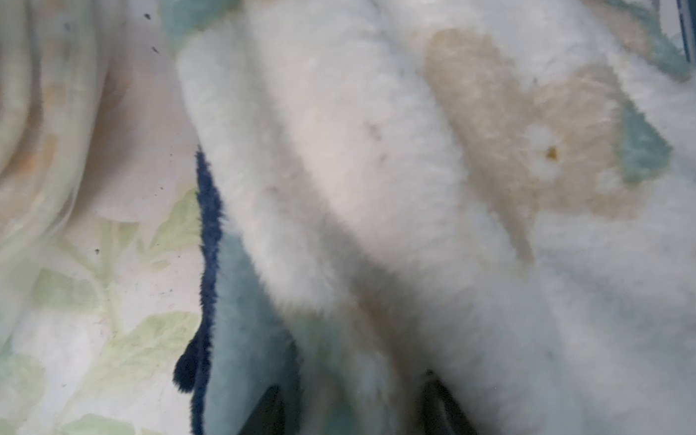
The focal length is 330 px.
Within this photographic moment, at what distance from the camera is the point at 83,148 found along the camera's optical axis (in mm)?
162

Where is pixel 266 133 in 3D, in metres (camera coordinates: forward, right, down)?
(0.088, -0.022, -0.021)

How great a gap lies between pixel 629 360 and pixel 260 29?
0.440ft

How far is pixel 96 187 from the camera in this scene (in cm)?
17.8

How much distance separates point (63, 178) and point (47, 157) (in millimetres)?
13

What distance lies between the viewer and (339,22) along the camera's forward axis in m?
0.087

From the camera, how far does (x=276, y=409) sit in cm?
8.4

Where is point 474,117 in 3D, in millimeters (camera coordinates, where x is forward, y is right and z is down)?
(101, 38, -28)

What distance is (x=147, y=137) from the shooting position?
18.6cm

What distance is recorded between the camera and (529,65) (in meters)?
0.106

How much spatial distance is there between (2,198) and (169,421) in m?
0.130

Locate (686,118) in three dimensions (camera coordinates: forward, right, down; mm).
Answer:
(126, 127, -35)

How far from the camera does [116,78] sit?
185 mm

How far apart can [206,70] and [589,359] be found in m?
0.128

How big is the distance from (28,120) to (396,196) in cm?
18.4

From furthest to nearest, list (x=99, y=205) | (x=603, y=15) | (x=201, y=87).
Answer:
1. (x=99, y=205)
2. (x=603, y=15)
3. (x=201, y=87)

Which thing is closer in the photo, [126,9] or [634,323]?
[634,323]

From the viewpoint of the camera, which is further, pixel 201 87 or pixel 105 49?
pixel 105 49

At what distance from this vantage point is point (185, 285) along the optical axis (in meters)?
0.183

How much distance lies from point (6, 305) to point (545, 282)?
9.45 inches

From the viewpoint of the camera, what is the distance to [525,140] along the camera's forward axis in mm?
104

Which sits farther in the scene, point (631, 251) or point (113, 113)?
point (113, 113)

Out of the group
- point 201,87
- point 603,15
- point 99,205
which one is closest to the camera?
point 201,87
